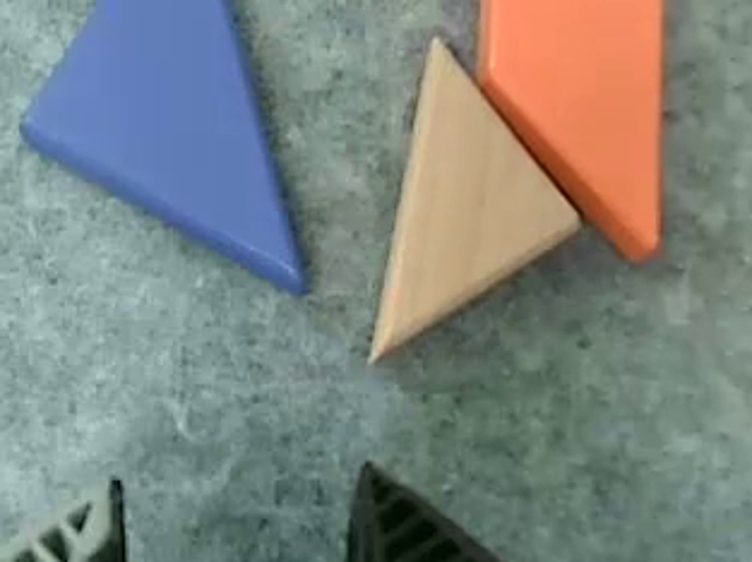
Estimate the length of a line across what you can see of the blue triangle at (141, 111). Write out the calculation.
Physical size ~ 3.3 cm
Opposite edges: (27, 143), (254, 80)
Size in the image = sqrt((254 - 27)**2 + (143 - 80)**2) = 236 px
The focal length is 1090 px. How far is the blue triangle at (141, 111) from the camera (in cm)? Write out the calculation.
Distance = focal length * physical size / size in the image = 1090 * 3.3 / 236 = 15.2 cm
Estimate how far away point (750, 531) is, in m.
0.15
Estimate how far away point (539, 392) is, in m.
0.15
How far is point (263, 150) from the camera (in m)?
0.15
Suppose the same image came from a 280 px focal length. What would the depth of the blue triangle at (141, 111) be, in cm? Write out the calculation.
Distance = focal length * physical size / size in the image = 280 * 3.3 / 236 = 3.9 cm
